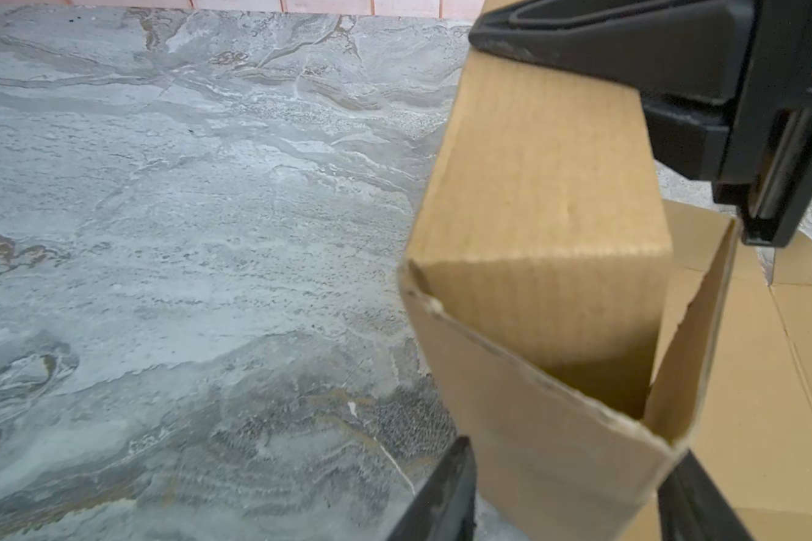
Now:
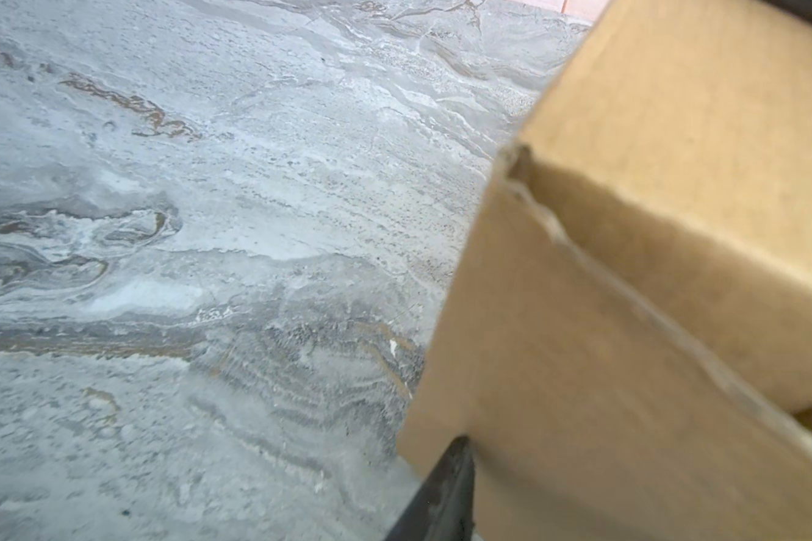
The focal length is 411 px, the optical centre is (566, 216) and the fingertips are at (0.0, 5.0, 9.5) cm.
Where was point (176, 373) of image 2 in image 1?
[124, 515]
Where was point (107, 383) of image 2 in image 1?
out of view
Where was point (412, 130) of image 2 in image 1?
[314, 183]
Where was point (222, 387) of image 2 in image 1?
[181, 510]
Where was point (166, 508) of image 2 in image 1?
out of view
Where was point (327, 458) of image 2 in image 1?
[315, 536]
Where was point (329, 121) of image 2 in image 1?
[218, 198]
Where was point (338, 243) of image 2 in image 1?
[266, 323]
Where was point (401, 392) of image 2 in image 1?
[373, 448]
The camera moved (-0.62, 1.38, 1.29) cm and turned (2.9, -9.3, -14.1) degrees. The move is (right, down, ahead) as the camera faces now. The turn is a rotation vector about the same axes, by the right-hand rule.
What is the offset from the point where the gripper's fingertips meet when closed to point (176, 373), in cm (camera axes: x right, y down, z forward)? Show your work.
In image 1: (124, 515)
Lens distortion: small, but non-square pixels can throw off triangulation
Depth ~ 15.6 cm
Right of the camera ~ -14.8 cm
Down from the camera ~ 5.6 cm
Offset = (right, down, depth) - fingertips = (-14.8, 5.6, 15.6) - (0.0, 5.0, 9.5) = (-14.8, 0.6, 6.1) cm
Between the fingers? no
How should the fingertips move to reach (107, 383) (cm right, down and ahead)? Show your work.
In image 1: out of view, so can't triangulate
Depth ~ 14.7 cm
Right of the camera ~ -16.5 cm
Down from the camera ~ 5.6 cm
Offset = (right, down, depth) - fingertips = (-16.5, 5.6, 14.7) - (0.0, 5.0, 9.5) = (-16.5, 0.6, 5.2) cm
Between the fingers? no
